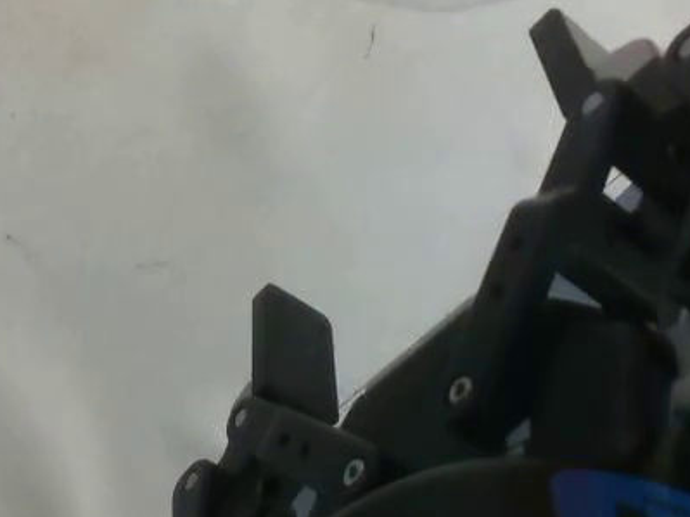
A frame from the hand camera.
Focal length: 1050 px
Which sits closer to the camera, the surface at column 203, row 325 or the surface at column 106, row 68, in this frame?
=> surface at column 106, row 68
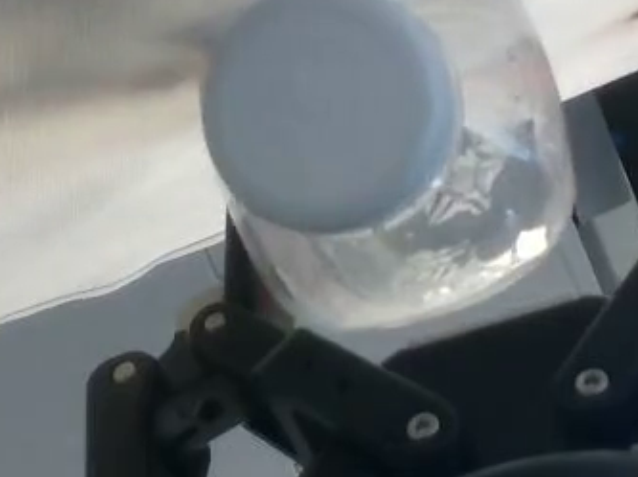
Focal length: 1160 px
Which sits closer to the camera, the surface at column 46, row 393 or the surface at column 583, row 54, in this frame?
=> surface at column 583, row 54
